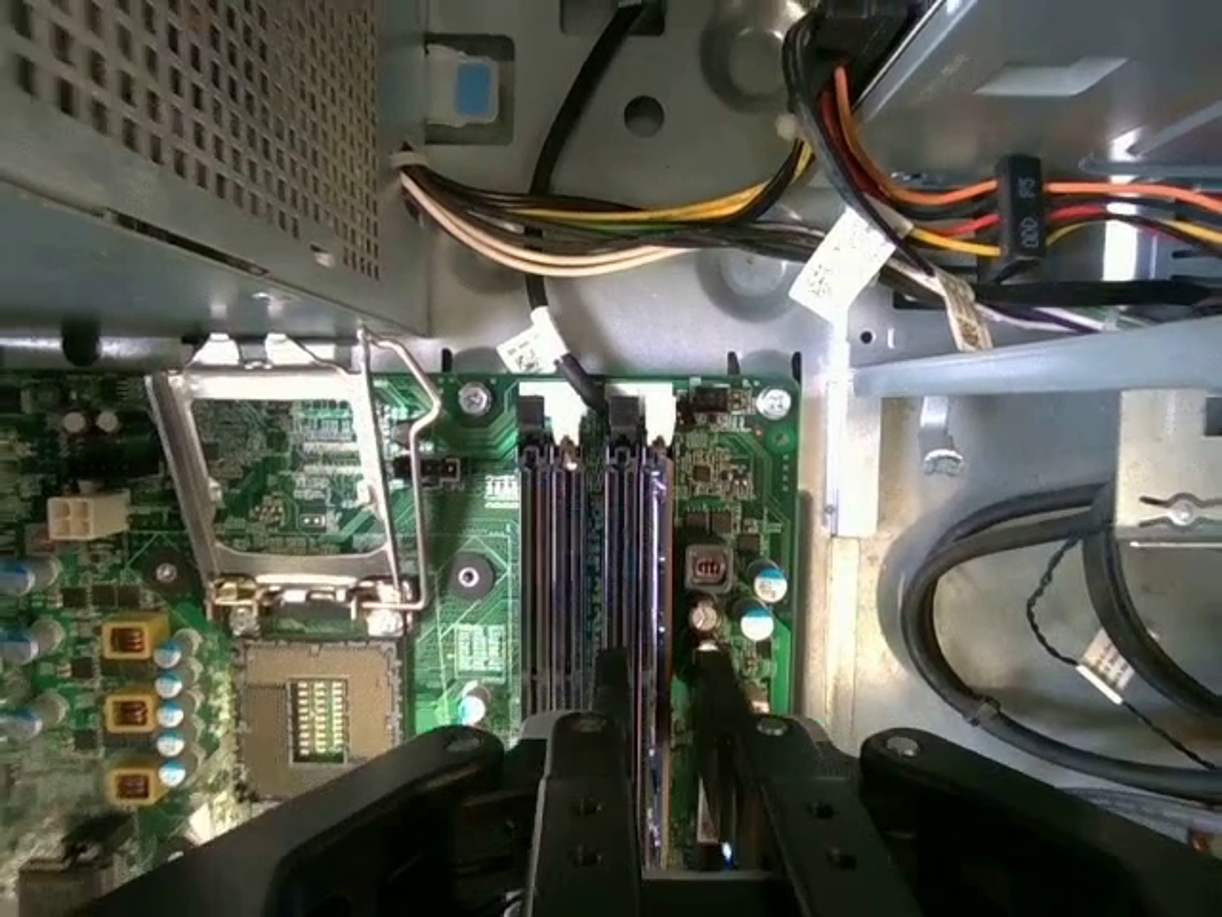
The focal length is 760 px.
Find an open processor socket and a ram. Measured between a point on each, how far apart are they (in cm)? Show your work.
Open processor socket: at (316, 719), depth ≈ 18.8 cm
Ram: at (659, 574), depth ≈ 17.5 cm
Gap across the image ≈ 9.4 cm
Depth gap = 18.8 − 17.5 = 1.3 cm
Distance = √(gap across the image² + depth gap²) = √(9.4² + 1.3²) = 9.5 cm
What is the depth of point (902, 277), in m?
0.176
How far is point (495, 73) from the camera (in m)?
0.185
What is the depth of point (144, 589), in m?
0.186
